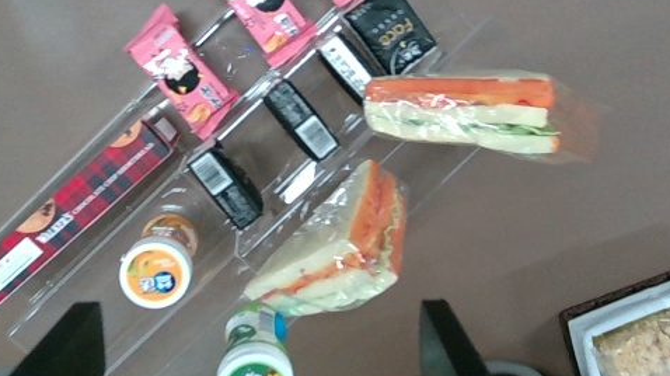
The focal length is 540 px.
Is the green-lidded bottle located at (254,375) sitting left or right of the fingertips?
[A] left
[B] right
A
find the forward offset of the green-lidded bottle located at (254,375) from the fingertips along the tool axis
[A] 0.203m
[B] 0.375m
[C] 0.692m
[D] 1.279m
A
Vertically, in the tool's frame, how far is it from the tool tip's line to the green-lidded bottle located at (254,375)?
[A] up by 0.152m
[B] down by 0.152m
B
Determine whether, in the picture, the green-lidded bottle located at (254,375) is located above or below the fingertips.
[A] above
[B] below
B
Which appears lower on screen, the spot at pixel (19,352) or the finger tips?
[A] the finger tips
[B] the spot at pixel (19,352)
B
